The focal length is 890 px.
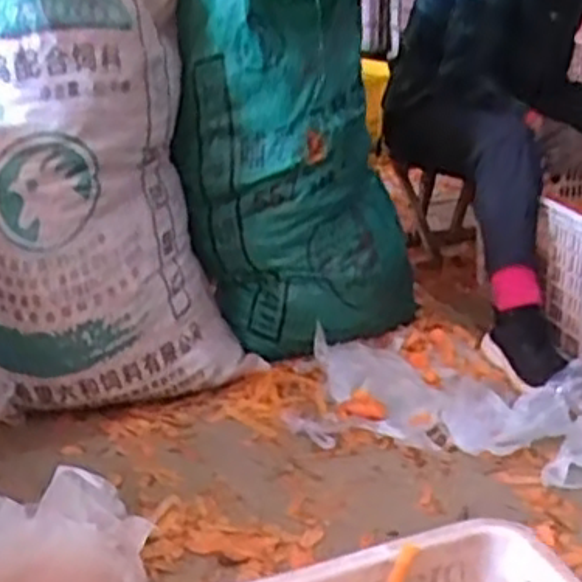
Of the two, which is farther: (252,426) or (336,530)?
(252,426)

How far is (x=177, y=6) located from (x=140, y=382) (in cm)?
56.9

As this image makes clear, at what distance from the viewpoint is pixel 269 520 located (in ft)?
3.852

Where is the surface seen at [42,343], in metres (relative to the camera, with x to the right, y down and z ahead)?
(-0.361, 0.084, 1.369)

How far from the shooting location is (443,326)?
1.705 meters

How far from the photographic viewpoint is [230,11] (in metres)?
1.413

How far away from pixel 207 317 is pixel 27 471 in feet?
1.297

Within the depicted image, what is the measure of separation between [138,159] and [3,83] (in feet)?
0.655

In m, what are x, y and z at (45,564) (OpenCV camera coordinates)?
(-0.279, 0.316, 1.031)

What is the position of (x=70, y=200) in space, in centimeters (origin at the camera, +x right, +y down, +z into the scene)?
(-31.1, -12.2, 136.2)

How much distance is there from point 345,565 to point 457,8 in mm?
1387

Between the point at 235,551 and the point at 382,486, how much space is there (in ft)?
0.790

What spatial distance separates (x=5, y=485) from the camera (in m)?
1.276

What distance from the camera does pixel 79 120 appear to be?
52.55 inches

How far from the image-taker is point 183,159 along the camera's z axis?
1.576 metres

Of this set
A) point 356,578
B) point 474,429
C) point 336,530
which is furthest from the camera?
point 474,429

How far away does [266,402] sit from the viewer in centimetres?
147.1

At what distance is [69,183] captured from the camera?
4.459 feet

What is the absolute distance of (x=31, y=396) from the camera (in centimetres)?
140.2

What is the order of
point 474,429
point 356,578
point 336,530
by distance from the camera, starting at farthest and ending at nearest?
point 474,429 → point 336,530 → point 356,578

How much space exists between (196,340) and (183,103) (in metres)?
0.385

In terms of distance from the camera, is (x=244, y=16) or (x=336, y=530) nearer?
(x=336, y=530)
